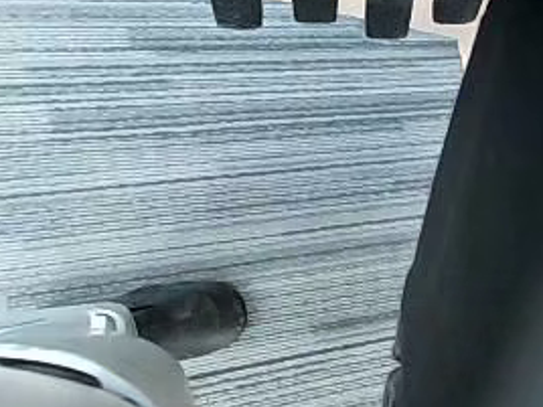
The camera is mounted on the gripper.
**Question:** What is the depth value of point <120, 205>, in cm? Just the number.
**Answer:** 59.6

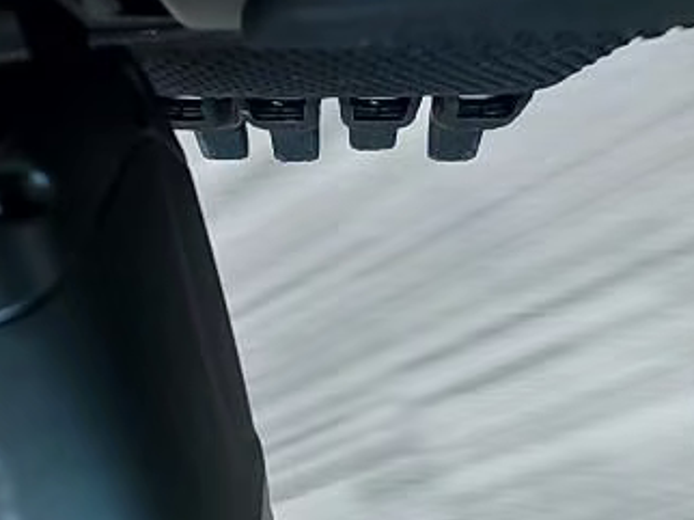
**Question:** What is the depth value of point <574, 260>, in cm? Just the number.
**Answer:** 57.3

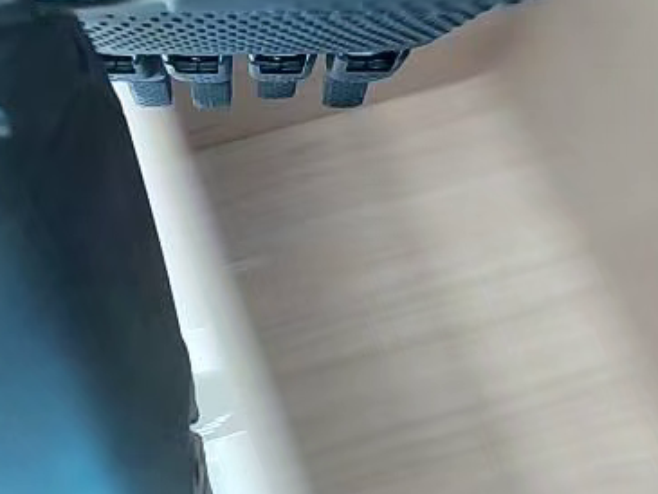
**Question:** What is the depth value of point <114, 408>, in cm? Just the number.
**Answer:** 6.2

